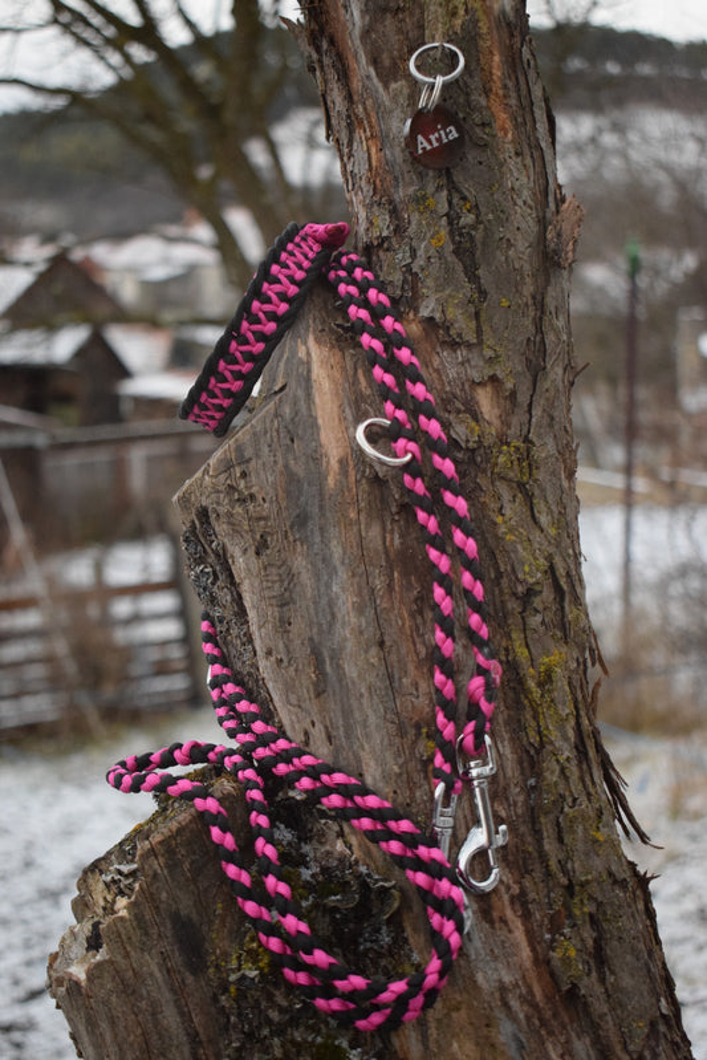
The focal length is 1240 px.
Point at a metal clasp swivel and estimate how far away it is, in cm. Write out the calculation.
Location: (484, 825)
Endpoints: (480, 893), (484, 738)
Apparent size = √((484 - 480)² + (893 - 738)²) = 155 px
True size ≈ 7.2 cm
Depth = focal length × true size / apparent size = 1240 × 7.2 / 155 = 57.6 cm
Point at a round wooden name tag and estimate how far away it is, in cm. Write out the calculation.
Location: (434, 138)
Endpoints: (425, 110), (445, 169)
Apparent size = √((445 - 425)² + (169 - 110)²) = 62 px
True size ≈ 2.9 cm
Depth = focal length × true size / apparent size = 1240 × 2.9 / 62 = 58.0 cm
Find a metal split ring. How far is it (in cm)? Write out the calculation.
Location: (438, 78)
Endpoints: (421, 109), (447, 44)
Apparent size = √((447 - 421)² + (109 - 44)²) = 70 px
True size ≈ 3.2 cm
Depth = focal length × true size / apparent size = 1240 × 3.2 / 70 = 56.7 cm
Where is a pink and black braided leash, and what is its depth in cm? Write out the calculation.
Location: (247, 715)
Endpoints: (333, 224), (346, 1020)
Apparent size = √((346 - 333)² + (1020 - 224)²) = 796 px
True size ≈ 37.6 cm
Depth = focal length × true size / apparent size = 1240 × 37.6 / 796 = 58.6 cm
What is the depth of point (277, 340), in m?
0.61
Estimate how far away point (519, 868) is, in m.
0.59
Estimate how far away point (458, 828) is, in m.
0.58
